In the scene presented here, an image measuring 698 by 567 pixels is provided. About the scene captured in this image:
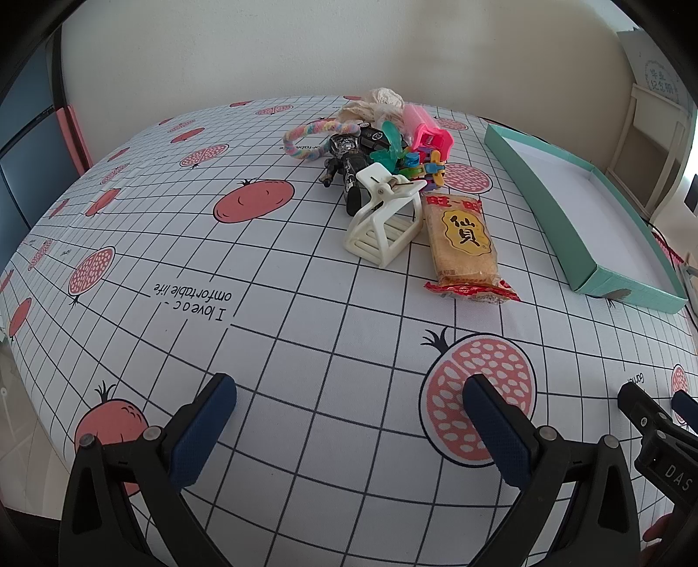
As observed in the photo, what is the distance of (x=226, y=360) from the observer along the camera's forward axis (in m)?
0.121

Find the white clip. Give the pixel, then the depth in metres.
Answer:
(383, 220), 0.137 metres

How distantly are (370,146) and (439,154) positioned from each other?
69 millimetres

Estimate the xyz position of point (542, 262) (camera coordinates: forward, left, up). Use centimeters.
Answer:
(16.2, -14.7, 2.9)

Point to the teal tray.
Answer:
(549, 210)

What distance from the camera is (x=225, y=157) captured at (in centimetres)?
27.0

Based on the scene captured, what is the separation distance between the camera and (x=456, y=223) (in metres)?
0.142

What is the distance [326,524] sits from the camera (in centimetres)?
7.8

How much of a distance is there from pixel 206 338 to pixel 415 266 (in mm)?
126

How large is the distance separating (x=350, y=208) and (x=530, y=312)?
13.8 centimetres

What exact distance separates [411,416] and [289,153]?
236mm

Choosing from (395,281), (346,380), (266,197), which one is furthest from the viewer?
(266,197)

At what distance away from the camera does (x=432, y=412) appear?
0.349 ft

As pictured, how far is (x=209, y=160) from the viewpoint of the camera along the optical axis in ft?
0.887

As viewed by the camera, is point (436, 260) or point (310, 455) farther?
point (436, 260)

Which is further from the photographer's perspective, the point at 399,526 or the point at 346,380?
the point at 346,380

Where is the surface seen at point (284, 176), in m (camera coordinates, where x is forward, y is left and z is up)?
(0.226, 0.059, 0.115)

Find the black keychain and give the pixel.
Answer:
(349, 163)

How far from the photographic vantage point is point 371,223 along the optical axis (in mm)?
140

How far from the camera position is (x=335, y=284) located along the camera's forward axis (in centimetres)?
14.9
